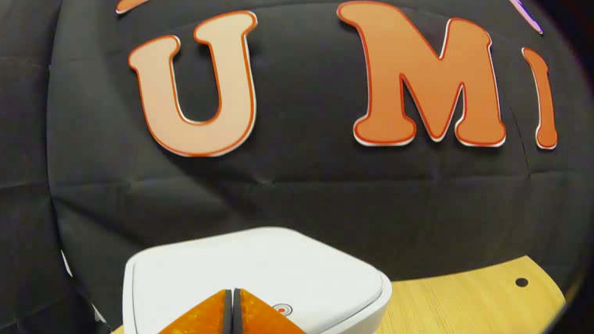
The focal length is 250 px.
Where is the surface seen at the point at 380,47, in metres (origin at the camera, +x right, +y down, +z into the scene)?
(0.167, -0.242, 0.388)

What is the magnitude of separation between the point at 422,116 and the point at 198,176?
49.9cm

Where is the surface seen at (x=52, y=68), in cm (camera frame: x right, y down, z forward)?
(-69.8, -36.8, 40.8)

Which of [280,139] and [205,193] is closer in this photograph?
[280,139]

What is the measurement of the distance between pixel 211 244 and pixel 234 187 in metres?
0.280

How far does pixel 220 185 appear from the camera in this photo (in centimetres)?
53.1

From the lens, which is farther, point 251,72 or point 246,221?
point 246,221

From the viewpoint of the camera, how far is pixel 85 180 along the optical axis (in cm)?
49.1

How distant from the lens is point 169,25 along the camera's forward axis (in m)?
0.434

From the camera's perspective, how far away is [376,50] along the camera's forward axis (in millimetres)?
391

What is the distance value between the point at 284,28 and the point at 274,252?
0.433 meters

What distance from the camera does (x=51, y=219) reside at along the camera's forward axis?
0.436m

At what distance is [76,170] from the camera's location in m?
0.477

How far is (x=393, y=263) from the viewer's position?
537mm

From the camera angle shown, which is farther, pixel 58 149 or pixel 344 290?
pixel 58 149

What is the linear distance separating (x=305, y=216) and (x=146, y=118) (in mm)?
455

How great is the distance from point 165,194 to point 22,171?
0.448 m

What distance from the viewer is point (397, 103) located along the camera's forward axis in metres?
0.416

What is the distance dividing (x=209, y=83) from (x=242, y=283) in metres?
0.433

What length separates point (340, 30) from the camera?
39.4 centimetres

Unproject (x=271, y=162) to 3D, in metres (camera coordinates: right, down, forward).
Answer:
(-0.050, -0.010, 0.486)
